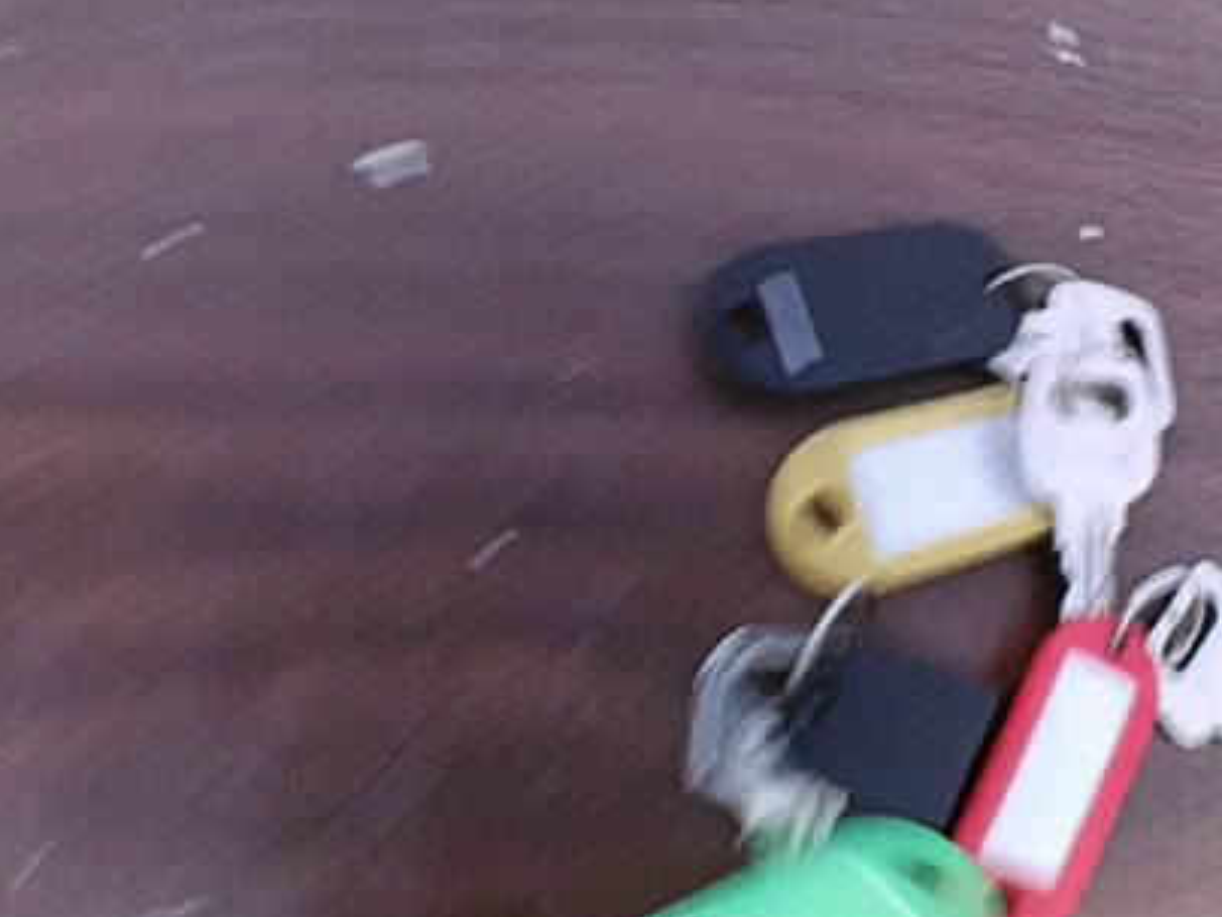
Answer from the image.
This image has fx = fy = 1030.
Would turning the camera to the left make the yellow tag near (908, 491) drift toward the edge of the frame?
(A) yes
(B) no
A
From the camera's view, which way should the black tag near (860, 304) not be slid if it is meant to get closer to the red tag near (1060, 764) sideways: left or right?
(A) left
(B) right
A
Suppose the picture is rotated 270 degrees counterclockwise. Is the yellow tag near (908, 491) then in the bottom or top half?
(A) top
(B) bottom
B
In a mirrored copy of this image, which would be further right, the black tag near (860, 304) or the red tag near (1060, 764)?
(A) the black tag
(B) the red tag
A
